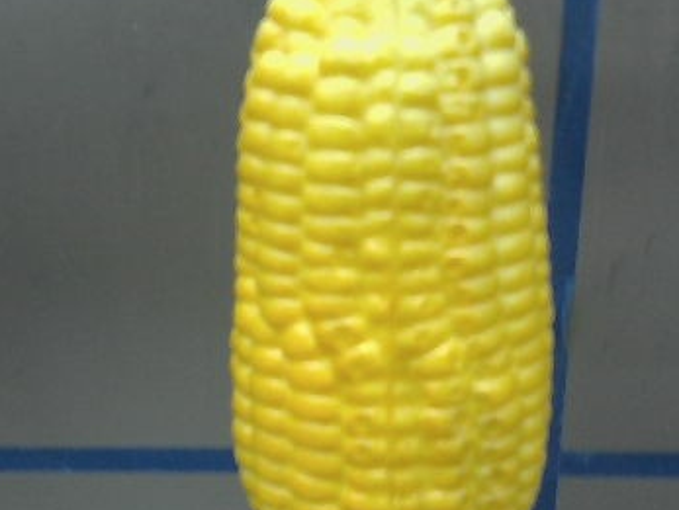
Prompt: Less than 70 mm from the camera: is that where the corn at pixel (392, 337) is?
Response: no

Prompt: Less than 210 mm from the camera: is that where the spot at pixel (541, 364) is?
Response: yes

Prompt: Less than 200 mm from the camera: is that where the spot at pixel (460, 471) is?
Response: yes

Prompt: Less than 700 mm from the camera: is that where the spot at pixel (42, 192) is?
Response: yes

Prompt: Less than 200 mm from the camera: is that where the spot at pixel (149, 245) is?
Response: no

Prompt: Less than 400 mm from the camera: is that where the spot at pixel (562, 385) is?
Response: yes

